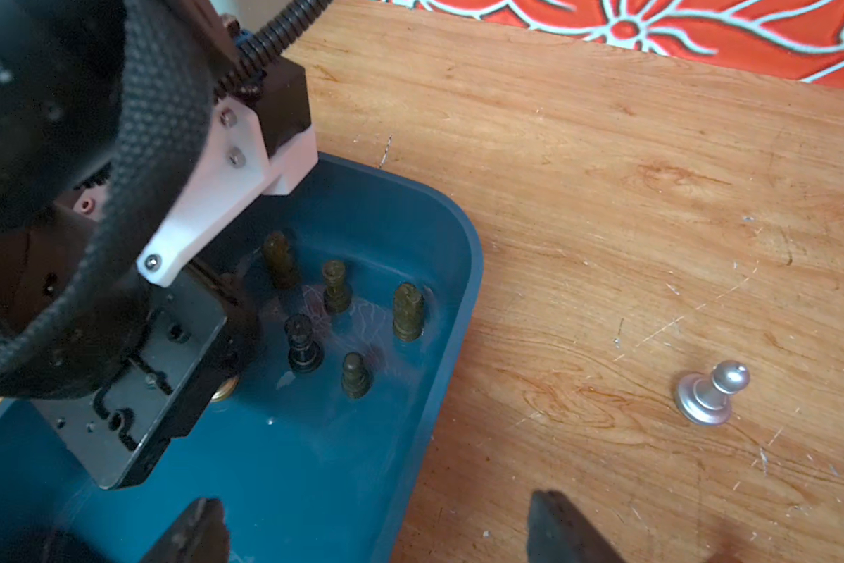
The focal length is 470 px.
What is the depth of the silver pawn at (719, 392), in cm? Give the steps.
True size ≈ 3.4 cm
Edges: (680, 408), (748, 382)
Size in the image = √((748 - 680)² + (408 - 382)²) = 73 px
Depth = focal length · true size / size in the image = 470 · 3.4 / 73 = 21.9 cm
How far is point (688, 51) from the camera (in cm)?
45.5
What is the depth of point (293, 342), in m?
0.247
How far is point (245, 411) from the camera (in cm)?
25.7
